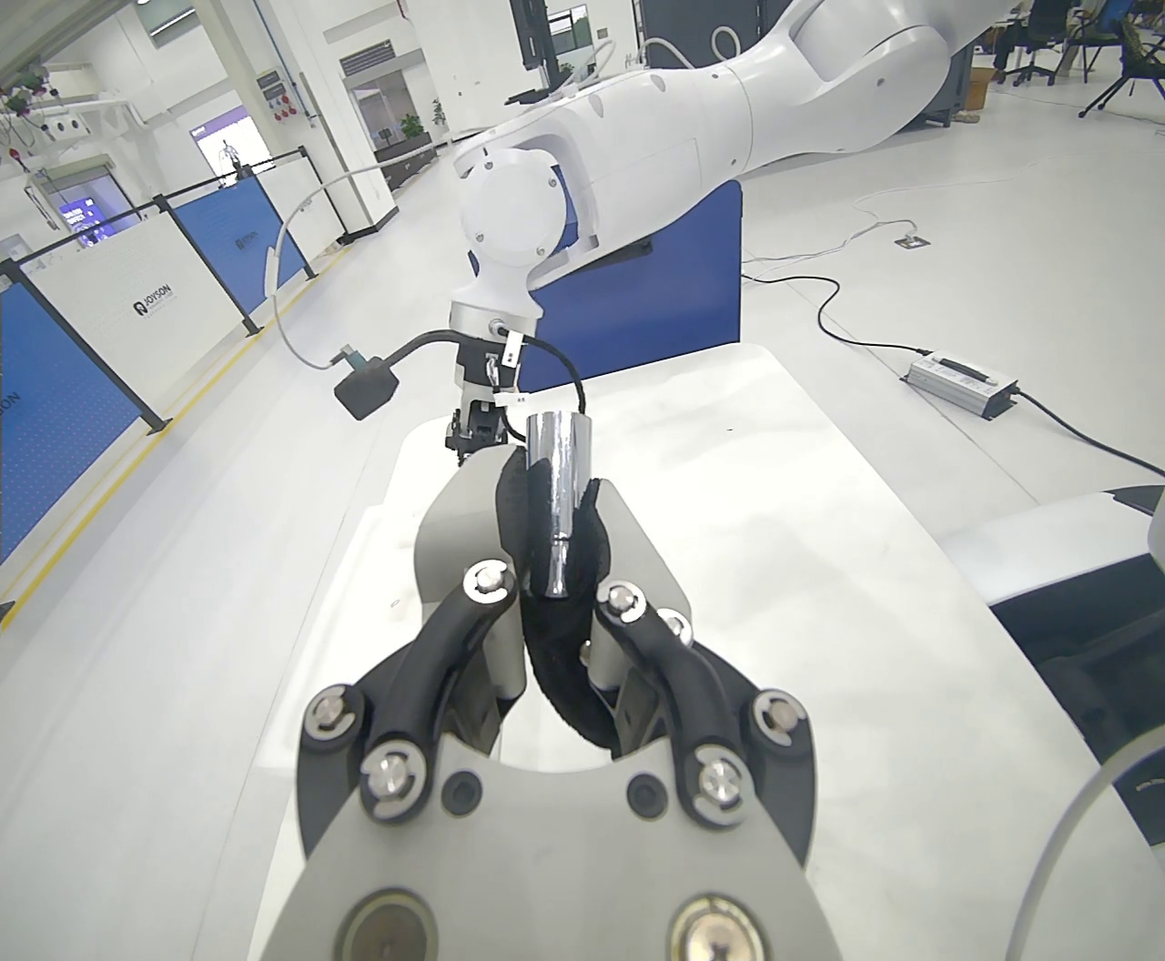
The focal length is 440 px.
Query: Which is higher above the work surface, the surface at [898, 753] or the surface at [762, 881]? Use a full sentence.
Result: Of the surface at [898, 753] and the surface at [762, 881], the surface at [762, 881] is higher.
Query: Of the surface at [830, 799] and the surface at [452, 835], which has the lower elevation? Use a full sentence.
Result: Of the surface at [830, 799] and the surface at [452, 835], the surface at [830, 799] is lower.
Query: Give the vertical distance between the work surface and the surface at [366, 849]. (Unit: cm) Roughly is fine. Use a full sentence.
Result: The surface at [366, 849] is 30 cm above the work surface.
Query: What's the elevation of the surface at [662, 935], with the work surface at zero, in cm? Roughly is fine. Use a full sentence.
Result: Measured up from the work surface, the surface at [662, 935] is at 29 cm.
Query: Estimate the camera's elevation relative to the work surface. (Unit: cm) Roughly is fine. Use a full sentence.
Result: The camera is 36 cm above the work surface.
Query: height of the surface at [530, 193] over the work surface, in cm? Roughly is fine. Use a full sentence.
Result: Relative to the work surface, the height of the surface at [530, 193] is 32 cm.
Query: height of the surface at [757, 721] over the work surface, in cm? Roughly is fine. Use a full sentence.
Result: The surface at [757, 721] is 28 cm above the work surface.
